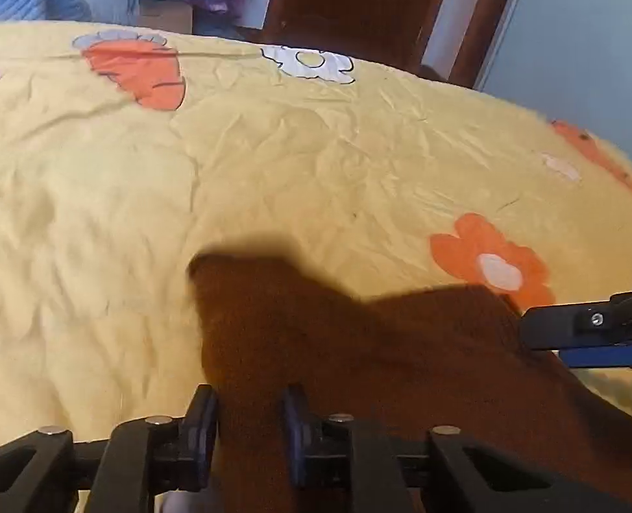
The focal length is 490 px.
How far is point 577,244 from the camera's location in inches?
14.74

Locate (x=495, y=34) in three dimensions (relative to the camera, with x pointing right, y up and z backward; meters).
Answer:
(0.574, 0.685, -1.342)

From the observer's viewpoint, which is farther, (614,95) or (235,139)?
(614,95)

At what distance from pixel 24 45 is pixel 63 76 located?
0.295ft

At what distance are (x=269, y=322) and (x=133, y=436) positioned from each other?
4.84 inches

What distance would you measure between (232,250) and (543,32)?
1307 mm

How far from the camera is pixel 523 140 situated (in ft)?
1.658

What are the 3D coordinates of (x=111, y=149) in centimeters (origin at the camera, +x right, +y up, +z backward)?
(-12.6, 6.9, -28.3)

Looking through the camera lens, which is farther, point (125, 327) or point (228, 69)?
point (228, 69)

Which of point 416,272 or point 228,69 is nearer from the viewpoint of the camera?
point 416,272

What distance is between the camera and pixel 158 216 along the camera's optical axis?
24.9 centimetres

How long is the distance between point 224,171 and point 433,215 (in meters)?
0.144

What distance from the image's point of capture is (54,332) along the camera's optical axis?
178 mm

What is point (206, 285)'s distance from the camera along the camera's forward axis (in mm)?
222

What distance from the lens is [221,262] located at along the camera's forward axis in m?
0.236

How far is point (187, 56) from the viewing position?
1.378ft

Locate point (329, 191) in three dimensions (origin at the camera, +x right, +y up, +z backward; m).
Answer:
(0.009, 0.042, -0.316)

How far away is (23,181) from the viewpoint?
23.9 centimetres

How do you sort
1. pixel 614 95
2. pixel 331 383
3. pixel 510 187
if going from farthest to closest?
pixel 614 95 → pixel 510 187 → pixel 331 383

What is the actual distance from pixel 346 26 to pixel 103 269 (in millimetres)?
2428

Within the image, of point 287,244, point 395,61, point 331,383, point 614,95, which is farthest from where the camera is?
point 395,61

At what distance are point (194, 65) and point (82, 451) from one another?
0.387 m

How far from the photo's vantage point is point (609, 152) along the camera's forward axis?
609mm
